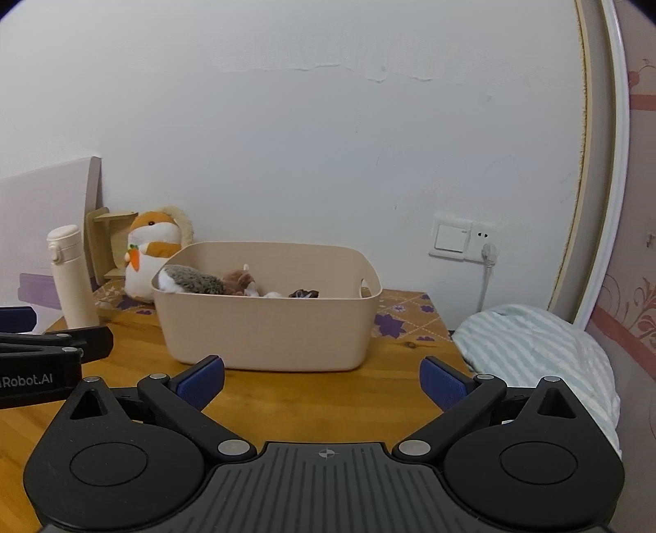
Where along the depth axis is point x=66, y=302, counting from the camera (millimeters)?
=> 367 mm
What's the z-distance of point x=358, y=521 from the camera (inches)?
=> 1.5 in
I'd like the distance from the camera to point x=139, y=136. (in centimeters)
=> 54.4 cm
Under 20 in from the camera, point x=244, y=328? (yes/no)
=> yes
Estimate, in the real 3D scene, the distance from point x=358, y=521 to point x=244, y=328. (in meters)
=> 0.322 m
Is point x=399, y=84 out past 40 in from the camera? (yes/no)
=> no
